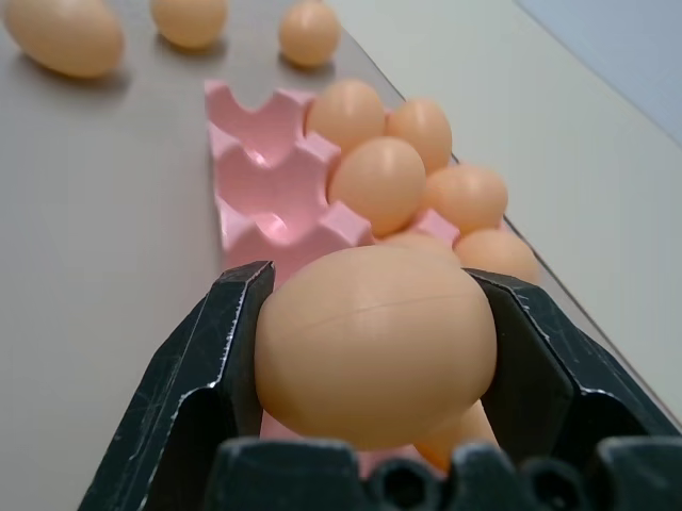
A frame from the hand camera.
Input: Distance of the egg near (373,357) from the lens? Answer in centimeters. A rough figure will do. Digits only.
Output: 7
Input: Checking: how far is the spot at (392,168) from my camera right now? Answer in centimeters. A rough figure will do. Digits only.
Output: 18
Input: How far is the spot at (357,440) to the spot at (288,164)? Answer in centimeters. A rough figure will do. Digits only.
Output: 14
